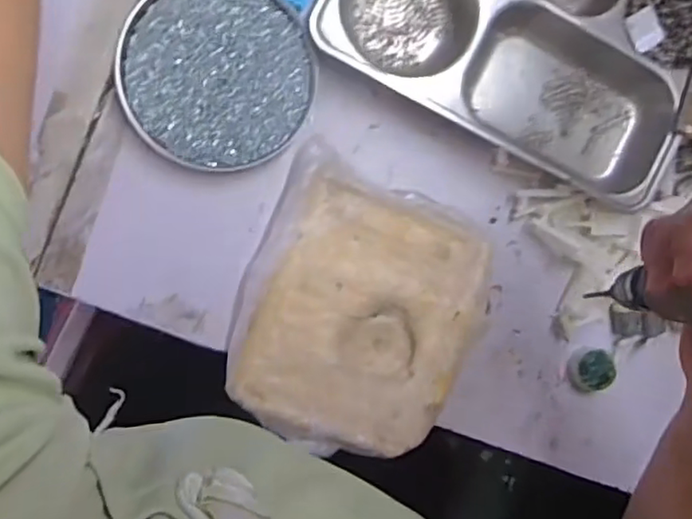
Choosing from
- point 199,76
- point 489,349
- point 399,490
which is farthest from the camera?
point 399,490

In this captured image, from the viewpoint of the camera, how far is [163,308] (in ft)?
1.517

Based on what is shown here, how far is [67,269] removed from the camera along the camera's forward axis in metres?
0.452

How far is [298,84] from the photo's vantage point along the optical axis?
0.452 meters

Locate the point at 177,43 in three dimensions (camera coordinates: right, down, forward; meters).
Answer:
(-0.119, -0.153, 0.439)

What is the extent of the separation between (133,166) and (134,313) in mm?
108

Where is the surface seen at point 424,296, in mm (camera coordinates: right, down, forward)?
(58, 27, 459)

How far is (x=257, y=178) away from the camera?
46.6 centimetres

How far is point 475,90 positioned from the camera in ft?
1.562

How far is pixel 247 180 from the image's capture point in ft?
1.528

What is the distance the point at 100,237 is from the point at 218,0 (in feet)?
0.626

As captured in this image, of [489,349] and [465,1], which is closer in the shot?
[465,1]

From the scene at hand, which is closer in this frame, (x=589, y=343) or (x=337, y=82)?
(x=337, y=82)

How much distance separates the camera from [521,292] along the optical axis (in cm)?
49.5

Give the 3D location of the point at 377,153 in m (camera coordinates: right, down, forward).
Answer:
(0.024, -0.081, 0.477)

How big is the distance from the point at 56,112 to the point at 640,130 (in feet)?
1.433

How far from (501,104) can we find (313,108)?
0.480ft

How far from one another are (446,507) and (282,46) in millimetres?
1053

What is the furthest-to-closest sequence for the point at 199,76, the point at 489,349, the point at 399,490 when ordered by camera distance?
the point at 399,490
the point at 489,349
the point at 199,76

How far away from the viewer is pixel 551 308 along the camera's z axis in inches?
19.55

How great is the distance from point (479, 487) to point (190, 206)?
0.996m

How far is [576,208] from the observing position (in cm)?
48.8
